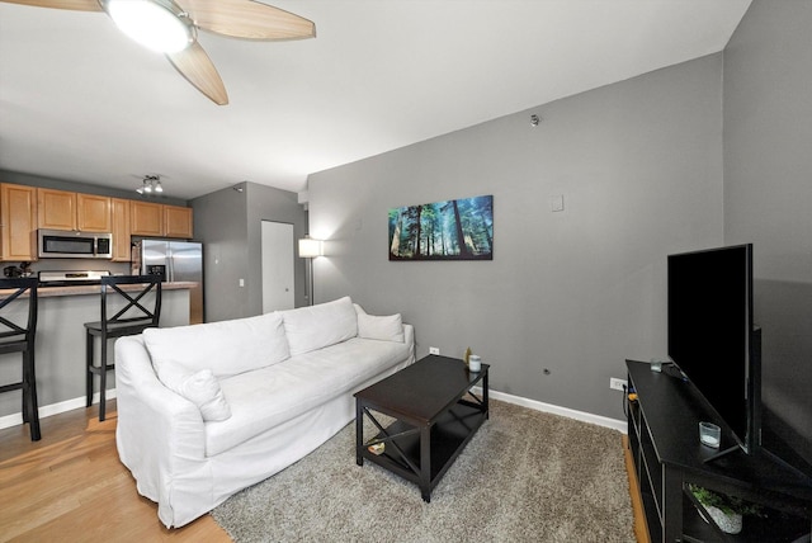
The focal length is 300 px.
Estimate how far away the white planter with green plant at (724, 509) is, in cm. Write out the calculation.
Opposite edges: (688, 488), (760, 515)
Real size: about 26.5 cm
Size in the image = sqrt((760 - 688)^2 + (515 - 488)^2) = 77 px
Depth = focal length * real size / size in the image = 300 * 26.5 / 77 = 103.2 cm
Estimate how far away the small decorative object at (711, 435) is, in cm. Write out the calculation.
Opposite edges: (709, 422), (709, 448)
Real size: about 9.3 cm
Size in the image = 448 - 422 = 26 px
Depth = focal length * real size / size in the image = 300 * 9.3 / 26 = 107.3 cm
